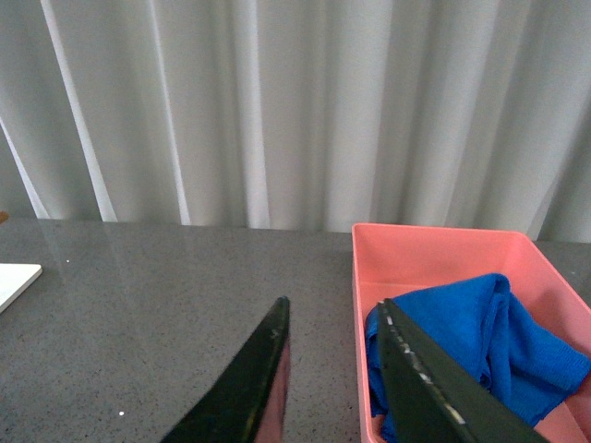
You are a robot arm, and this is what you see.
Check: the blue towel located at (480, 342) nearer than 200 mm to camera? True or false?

False

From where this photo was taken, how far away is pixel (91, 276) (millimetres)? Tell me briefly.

Roughly 592 mm from the viewpoint.

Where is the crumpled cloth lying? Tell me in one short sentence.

The crumpled cloth is lying in the open container on the right.

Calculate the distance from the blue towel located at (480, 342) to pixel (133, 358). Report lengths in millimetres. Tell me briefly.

Approximately 397 mm.

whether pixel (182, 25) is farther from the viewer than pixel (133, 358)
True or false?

True

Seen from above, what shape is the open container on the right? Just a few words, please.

Roughly rectangular

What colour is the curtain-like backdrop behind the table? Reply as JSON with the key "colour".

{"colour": "grey"}

